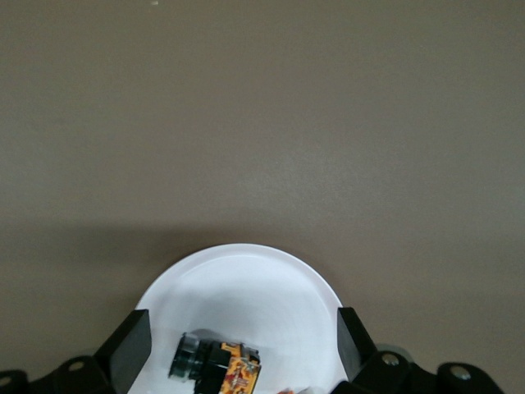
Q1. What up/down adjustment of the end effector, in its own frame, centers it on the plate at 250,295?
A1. 3.5 cm down.

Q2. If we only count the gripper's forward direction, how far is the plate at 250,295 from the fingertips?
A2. 10.3 cm.

